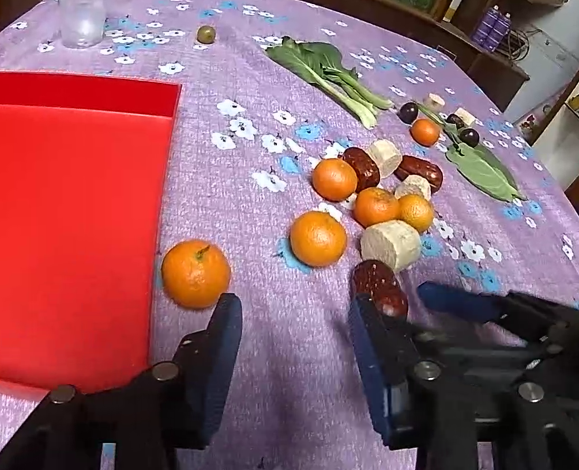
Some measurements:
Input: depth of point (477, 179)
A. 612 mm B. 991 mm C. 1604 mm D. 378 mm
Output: D.
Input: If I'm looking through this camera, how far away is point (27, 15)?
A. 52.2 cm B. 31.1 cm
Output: B.
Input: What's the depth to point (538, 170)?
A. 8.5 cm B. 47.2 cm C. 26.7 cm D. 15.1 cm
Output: B.
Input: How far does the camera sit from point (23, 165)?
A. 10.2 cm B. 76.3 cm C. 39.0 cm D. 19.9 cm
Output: D.
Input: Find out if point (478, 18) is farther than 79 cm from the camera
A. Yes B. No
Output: A.
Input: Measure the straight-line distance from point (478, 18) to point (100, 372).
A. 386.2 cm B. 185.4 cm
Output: B.
